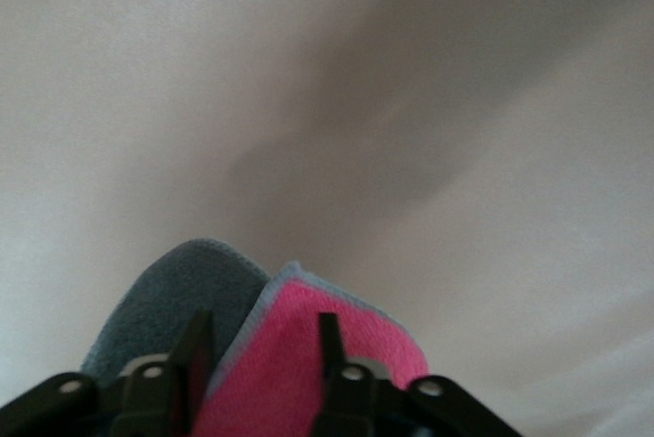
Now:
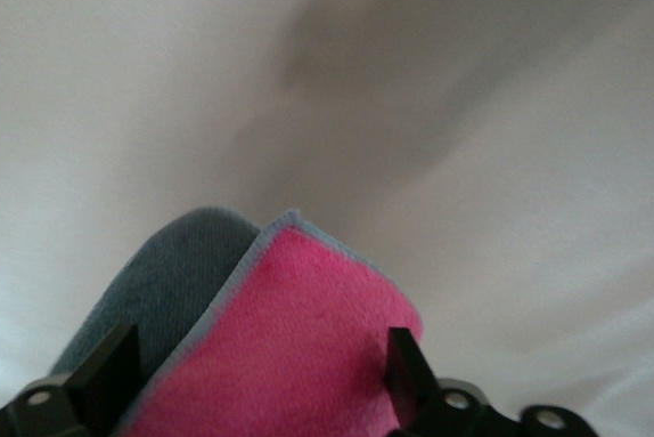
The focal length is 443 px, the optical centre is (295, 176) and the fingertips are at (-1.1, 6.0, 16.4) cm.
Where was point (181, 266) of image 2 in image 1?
[171, 303]
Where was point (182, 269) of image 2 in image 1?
[172, 307]
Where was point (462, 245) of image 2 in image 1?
[450, 281]
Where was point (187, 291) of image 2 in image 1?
[175, 330]
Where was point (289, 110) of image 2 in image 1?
[292, 136]
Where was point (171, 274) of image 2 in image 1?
[160, 312]
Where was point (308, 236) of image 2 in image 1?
[311, 288]
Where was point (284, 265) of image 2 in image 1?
[290, 319]
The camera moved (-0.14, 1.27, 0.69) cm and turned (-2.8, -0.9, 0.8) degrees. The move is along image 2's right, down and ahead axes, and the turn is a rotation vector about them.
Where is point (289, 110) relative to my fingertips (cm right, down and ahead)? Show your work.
Match in image 1: (292, 136)
Lens distortion: too large to triangulate
Depth ≈ 28.9 cm
Right of the camera = (x − centre x) × depth / focal length = (289 − 295) × 28.9 / 443 = -0.4 cm
Down from the camera = (y − centre y) × depth / focal length = (110 − 176) × 28.9 / 443 = -4.3 cm
Offset = (right, down, depth) − fingertips = (-0.4, -4.3, 28.9) − (-1.1, 6.0, 16.4) = (0.7, -10.3, 12.5) cm
Would closing now pinch that exact spot? no
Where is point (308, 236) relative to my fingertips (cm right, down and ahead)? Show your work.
Match in image 1: (311, 288)
Lens distortion: small
With the camera's turn undone = (311, 288) rotated by (2.8, 0.9, -0.8) degrees = (319, 265)
Shift in y = 265 − 236 = 29 px
Pixels from centre = 265 − 176 = 89 px
Depth = (focal length × move down − pixels from centre × move ahead) / shift = (443 × 1.27 − 89 × 0.69) / 29 = (562.61 − 61.41) / 29 = 501.2 / 29 = 17.3 cm
Right of the camera = (x − centre x) × depth / focal length = (308 − 295) × 17.3 / 443 = 0.5 cm
Down from the camera = (y − centre y) × depth / focal length = (236 − 176) × 17.3 / 443 = 2.3 cm
Offset = (right, down, depth) − fingertips = (0.5, 2.3, 17.3) − (-1.1, 6.0, 16.4) = (1.6, -3.7, 0.9) cm
Would closing now pinch that exact spot? no
